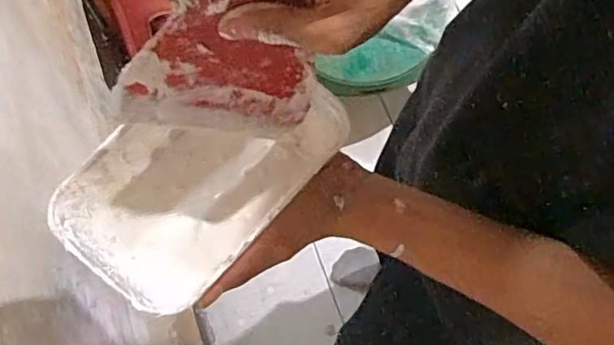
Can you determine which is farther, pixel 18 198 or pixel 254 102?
pixel 18 198

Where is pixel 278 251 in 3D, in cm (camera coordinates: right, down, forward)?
(-1.8, 4.9, 34.1)

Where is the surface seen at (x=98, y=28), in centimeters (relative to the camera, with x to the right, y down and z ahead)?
(-44.2, -30.7, 115.8)

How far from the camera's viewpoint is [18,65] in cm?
61.2

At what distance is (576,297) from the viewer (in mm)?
338

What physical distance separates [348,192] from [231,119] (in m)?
0.089

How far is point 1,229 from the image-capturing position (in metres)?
0.448

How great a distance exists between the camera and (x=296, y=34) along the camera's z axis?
0.291m

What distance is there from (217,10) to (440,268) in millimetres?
211

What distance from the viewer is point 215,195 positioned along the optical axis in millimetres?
372

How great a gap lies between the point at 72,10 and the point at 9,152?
51.8cm

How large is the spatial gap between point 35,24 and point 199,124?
1.729ft

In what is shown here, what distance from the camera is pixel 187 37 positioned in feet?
0.981

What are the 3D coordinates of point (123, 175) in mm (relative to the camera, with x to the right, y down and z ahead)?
(-122, 2, 363)

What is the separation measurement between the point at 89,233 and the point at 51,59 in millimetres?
508

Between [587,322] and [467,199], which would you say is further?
[467,199]

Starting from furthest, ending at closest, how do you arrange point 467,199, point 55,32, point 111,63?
point 111,63, point 55,32, point 467,199

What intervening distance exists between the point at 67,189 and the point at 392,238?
0.207 m

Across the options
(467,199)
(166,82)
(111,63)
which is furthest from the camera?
(111,63)

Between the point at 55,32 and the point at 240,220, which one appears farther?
the point at 55,32

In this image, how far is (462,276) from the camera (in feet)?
1.184

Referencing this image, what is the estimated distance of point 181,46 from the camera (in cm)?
30.2

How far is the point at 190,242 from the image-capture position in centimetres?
35.8
